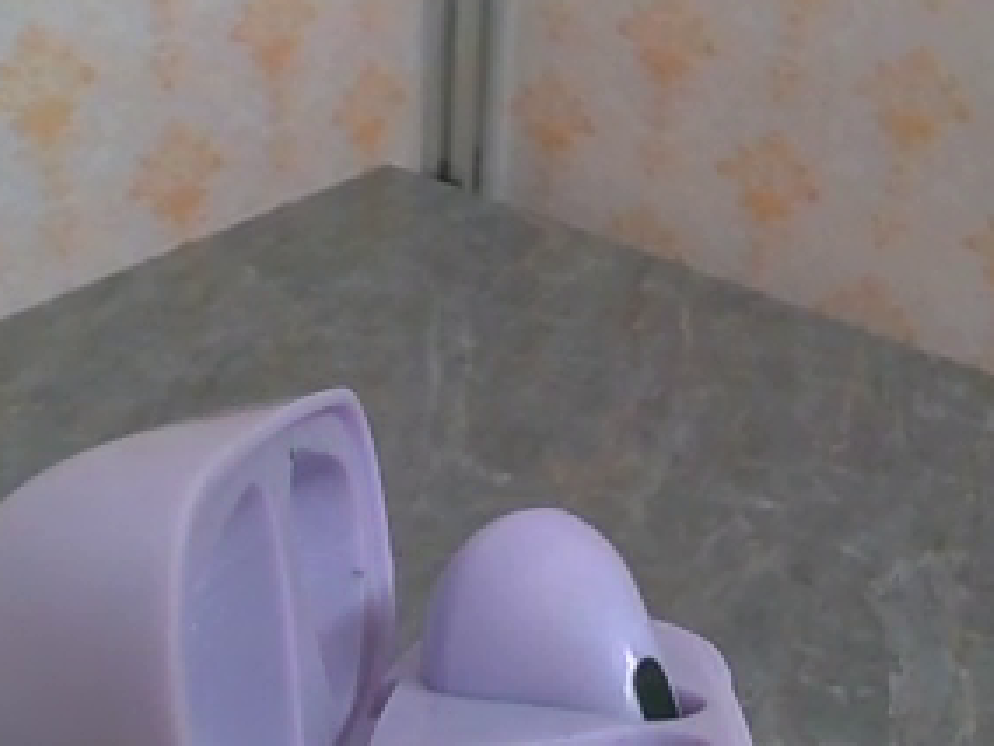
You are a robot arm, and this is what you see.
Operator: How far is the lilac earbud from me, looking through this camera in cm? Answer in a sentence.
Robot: Along the camera's viewing axis, the lilac earbud is 7.4 cm out.
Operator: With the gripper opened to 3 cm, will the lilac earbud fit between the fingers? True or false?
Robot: true
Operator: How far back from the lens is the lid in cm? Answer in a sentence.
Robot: The depth of the lid is 5.5 cm.
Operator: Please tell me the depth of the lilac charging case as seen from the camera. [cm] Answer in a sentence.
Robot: In this image, the depth of the lilac charging case is roughly 5.9 cm.
